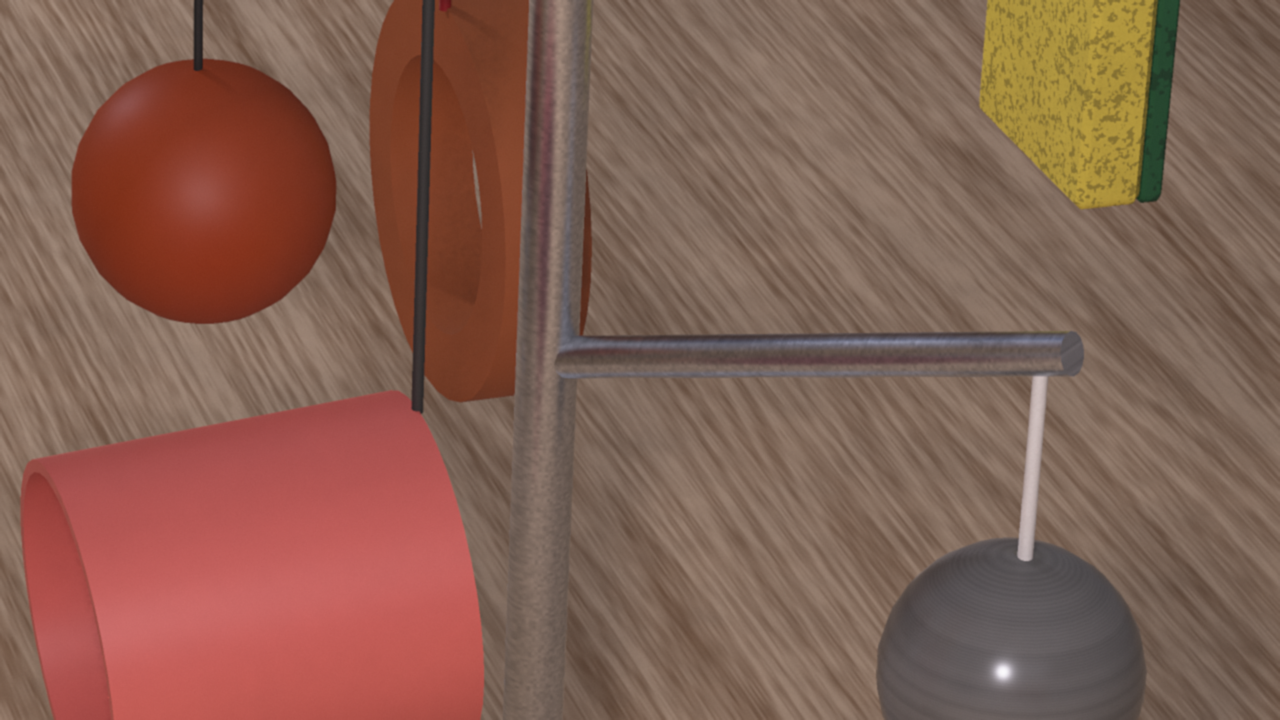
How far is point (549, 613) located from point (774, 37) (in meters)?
0.753

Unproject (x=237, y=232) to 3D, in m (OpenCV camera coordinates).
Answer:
(-0.099, -0.031, 1.303)

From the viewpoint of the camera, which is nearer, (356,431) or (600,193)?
(356,431)

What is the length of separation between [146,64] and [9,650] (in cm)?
46.8

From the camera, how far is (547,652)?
4.548ft

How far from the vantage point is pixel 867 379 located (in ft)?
5.999

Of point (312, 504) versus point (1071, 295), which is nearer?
point (312, 504)

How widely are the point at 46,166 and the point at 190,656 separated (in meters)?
0.782

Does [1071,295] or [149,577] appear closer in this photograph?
[149,577]

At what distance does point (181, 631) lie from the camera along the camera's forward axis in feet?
3.936

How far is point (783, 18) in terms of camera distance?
83.60 inches

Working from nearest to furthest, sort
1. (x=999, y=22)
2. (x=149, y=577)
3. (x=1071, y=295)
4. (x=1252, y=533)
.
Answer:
(x=149, y=577) < (x=999, y=22) < (x=1252, y=533) < (x=1071, y=295)

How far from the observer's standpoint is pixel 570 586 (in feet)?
5.524

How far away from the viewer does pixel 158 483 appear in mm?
1215

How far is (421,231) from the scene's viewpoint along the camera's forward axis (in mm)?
1220

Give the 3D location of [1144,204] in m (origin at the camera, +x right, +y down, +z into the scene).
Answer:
(0.188, -0.058, 1.973)

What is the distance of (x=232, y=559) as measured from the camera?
1.206 m

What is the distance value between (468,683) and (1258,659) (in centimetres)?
49.2

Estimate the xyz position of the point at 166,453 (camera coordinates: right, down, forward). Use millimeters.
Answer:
(-109, 22, 1225)

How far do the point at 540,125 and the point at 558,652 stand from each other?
15.1 cm

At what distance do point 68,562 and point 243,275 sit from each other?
8.8 centimetres

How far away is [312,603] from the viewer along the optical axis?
3.965ft

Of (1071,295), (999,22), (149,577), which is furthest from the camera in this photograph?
(1071,295)
